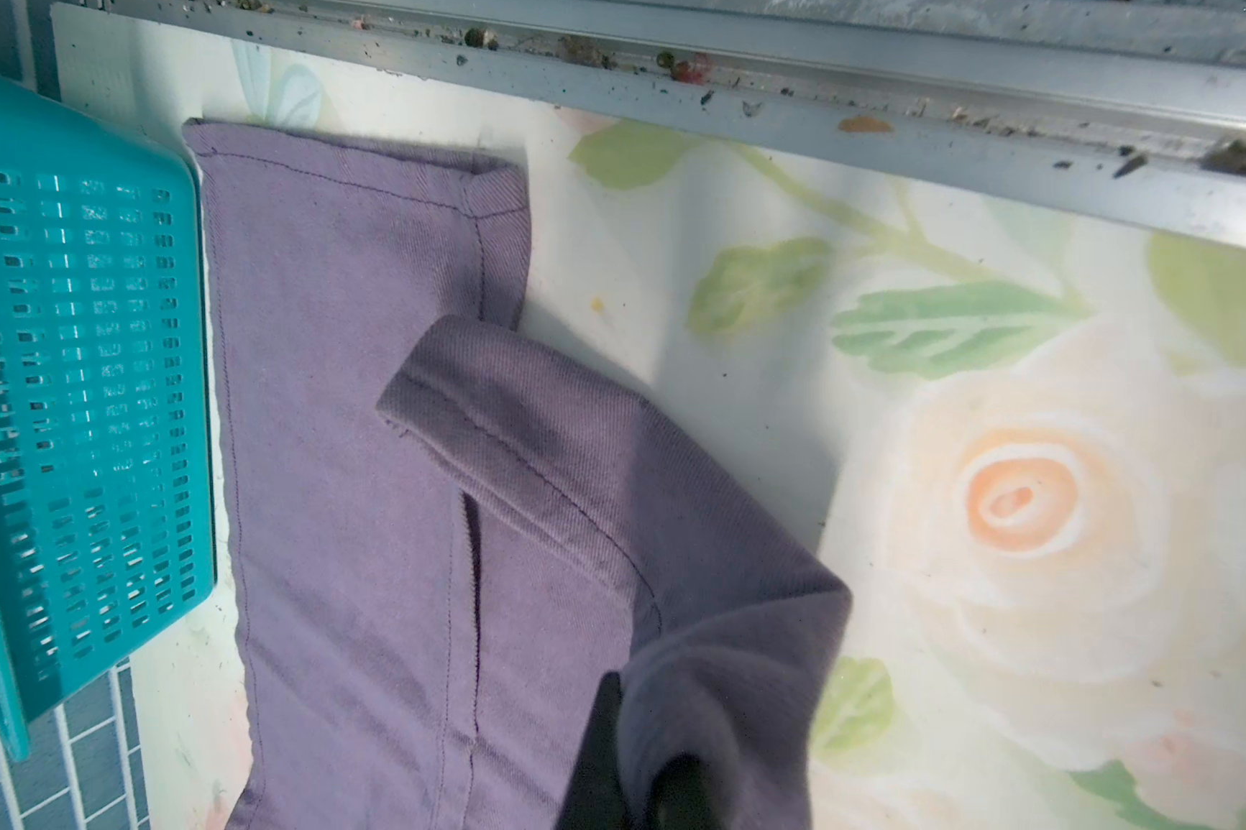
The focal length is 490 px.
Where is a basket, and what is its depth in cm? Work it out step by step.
Location: (70, 475)
Edges: (71, 111), (71, 693)
Apparent span = 693 − 111 = 582 px
Physical span ≈ 29.5 cm
Distance = focal length × physical span / apparent span = 490 × 29.5 / 582 = 24.8 cm
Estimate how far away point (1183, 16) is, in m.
0.12
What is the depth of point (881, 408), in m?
0.13
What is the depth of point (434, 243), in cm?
19.1
